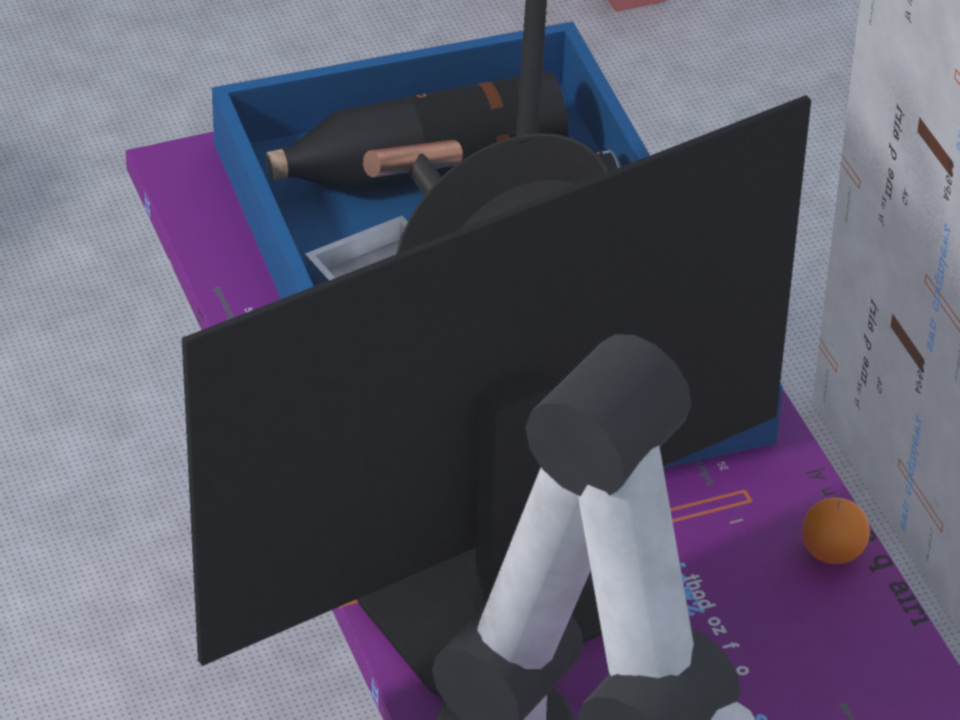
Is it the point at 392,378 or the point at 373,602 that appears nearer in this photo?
the point at 392,378

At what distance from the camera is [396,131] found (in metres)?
3.52

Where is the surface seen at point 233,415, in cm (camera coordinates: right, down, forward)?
(-20.0, 4.5, 278.7)

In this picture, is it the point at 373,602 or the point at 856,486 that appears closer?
the point at 373,602

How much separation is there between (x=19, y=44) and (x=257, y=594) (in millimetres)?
2021

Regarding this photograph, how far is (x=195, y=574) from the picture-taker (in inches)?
113.68

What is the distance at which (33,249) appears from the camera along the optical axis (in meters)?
4.48

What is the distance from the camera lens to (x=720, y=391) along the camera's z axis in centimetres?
313.4

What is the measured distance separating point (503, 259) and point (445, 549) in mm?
322

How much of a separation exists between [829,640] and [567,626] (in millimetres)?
307

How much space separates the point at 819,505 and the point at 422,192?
1.808ft

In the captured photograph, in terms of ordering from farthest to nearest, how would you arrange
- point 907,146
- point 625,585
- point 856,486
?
1. point 856,486
2. point 907,146
3. point 625,585

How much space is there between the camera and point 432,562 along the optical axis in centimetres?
305.1

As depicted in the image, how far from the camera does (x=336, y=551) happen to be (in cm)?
296.6

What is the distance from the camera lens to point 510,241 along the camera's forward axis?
112.07 inches

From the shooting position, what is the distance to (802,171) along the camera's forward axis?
300.5 centimetres

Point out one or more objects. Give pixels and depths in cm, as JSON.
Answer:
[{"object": "bottle", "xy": [412, 125], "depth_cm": 352.4}]

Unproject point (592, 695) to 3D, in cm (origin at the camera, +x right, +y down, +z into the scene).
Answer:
(8.8, 26.3, 268.8)
